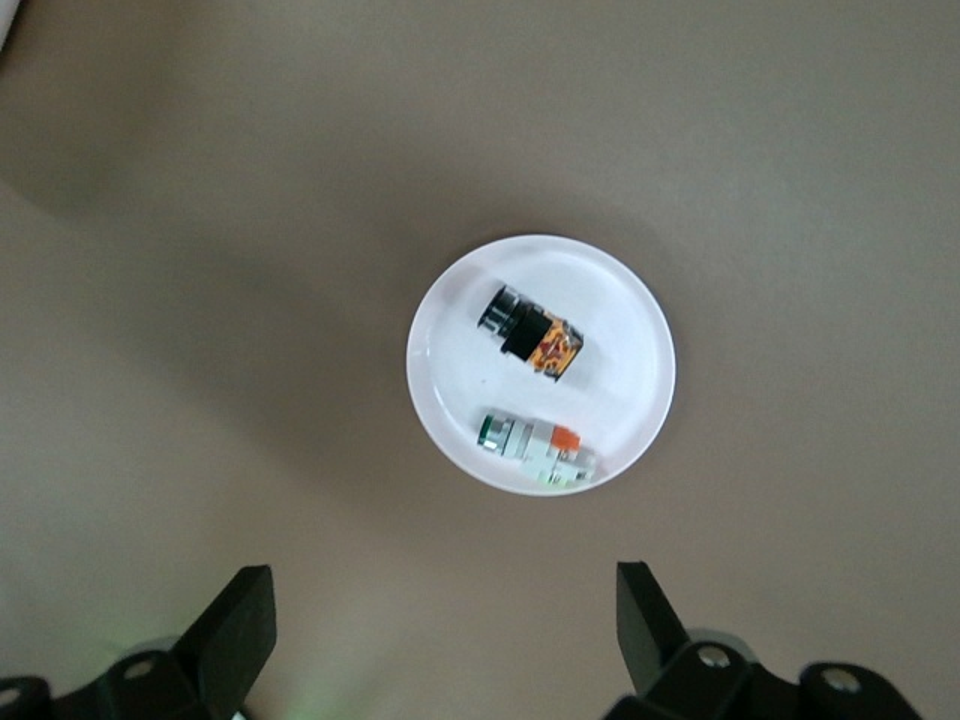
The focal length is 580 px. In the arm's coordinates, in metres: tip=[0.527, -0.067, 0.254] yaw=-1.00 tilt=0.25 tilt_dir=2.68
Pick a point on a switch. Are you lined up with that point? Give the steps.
Switch: pixel (531, 335)
Where the gripper would land: (540, 367)
Error right in the picture ≈ -0.007 m
Error up in the picture ≈ 0.022 m
Picture right, in the arm's axes = (cos(yaw), sin(yaw)) = (cos(-1.00), sin(-1.00)) = (0.540, -0.841)
Picture up, in the arm's axes = (-sin(yaw), cos(yaw)) = (0.841, 0.540)
Move = error right × picture right + error up × picture up = -0.007 × (0.540, -0.841) + 0.022 × (0.841, 0.540) = (0.015, 0.018) m
New position = tip + move = (0.527, -0.067) + (0.015, 0.018) = (0.542, -0.049) m
Distance to move = √(0.015² + 0.018²) = 0.023 m
Lined up (within 0.02 m)? 0.023 ≥ 0.02, so no
